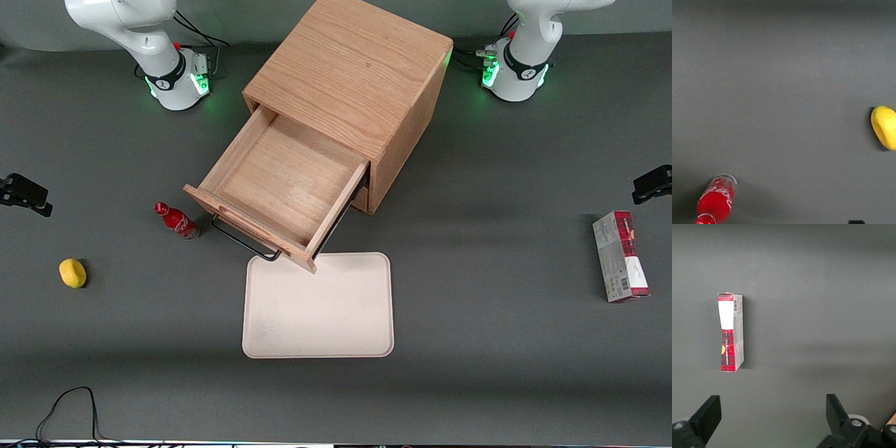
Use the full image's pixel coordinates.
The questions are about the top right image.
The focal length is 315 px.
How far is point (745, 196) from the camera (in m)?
0.61
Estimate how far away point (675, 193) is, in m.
0.61
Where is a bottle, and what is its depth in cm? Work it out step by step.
Position in the image: (714, 204)
Endpoints: (701, 197), (728, 216)
Apparent size = sqrt((728 - 701)**2 + (216 - 197)**2) = 33 px
Physical size ~ 5.2 cm
Depth = focal length * physical size / apparent size = 315 * 5.2 / 33 = 49.6 cm
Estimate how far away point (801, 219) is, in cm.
61.7
